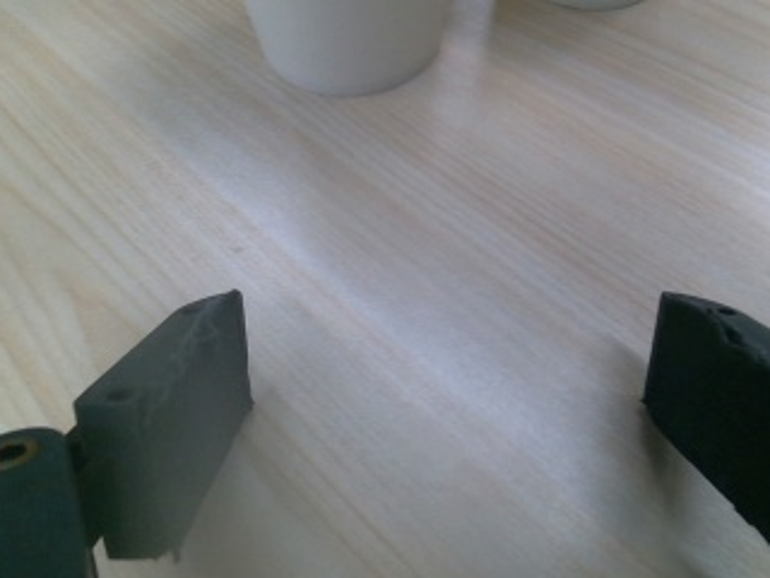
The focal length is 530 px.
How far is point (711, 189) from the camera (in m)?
0.130
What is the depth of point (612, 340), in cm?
11.1
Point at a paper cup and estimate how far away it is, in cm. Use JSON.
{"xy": [350, 42], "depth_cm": 13.4}
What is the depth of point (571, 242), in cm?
12.3
